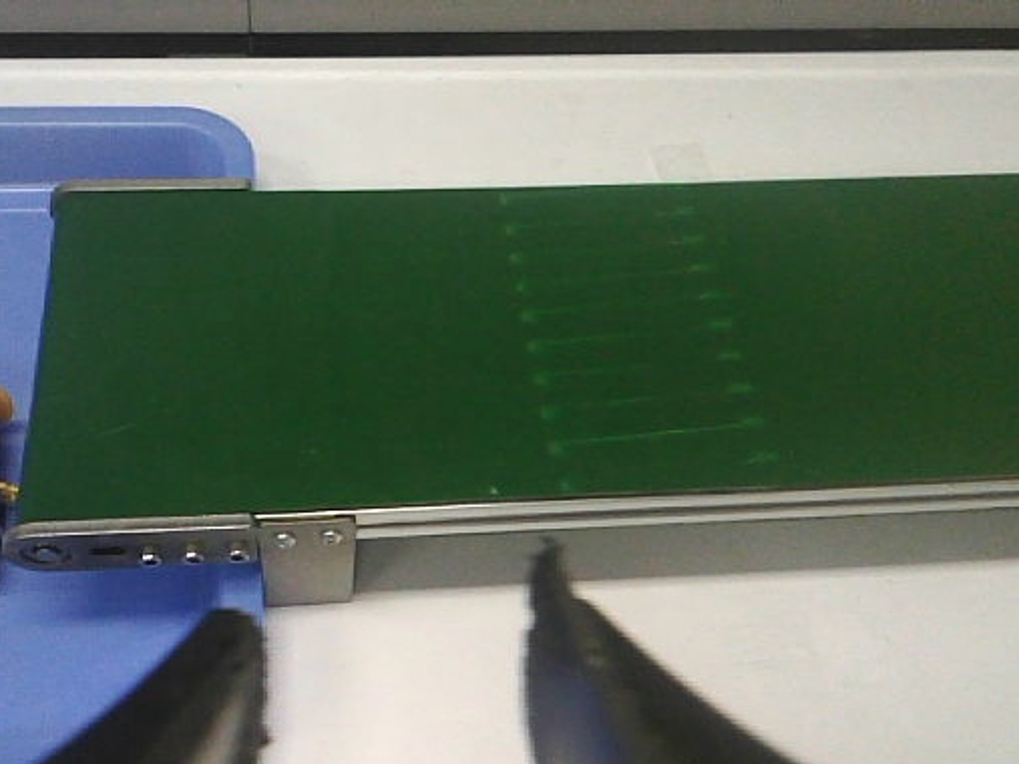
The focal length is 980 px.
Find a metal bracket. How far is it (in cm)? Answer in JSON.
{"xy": [306, 551], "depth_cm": 34.2}
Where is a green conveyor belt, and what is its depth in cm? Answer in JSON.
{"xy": [258, 350], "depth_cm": 35.9}
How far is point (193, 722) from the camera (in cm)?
9.1
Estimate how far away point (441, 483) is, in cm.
33.4
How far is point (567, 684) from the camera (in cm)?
10.0
